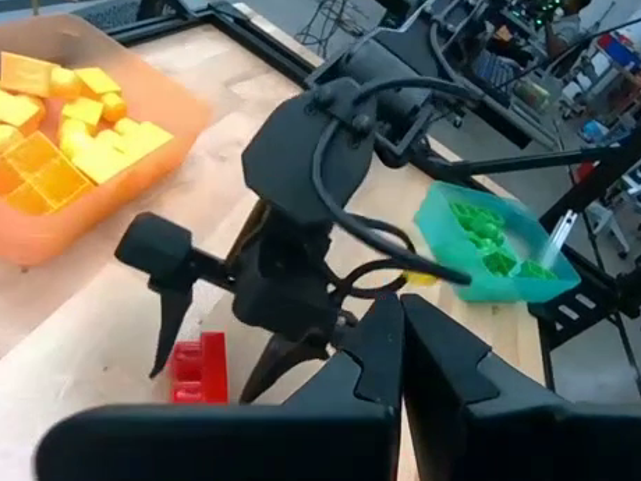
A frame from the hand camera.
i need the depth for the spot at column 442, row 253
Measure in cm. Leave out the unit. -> 62.6
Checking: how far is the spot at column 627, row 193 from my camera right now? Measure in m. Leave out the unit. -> 3.276
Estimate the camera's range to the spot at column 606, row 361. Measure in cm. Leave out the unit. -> 250.1
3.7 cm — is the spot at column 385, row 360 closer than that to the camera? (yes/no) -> No.
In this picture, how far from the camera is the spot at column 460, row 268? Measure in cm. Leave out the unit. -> 59.8
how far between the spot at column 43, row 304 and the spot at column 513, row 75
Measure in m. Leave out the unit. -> 1.399
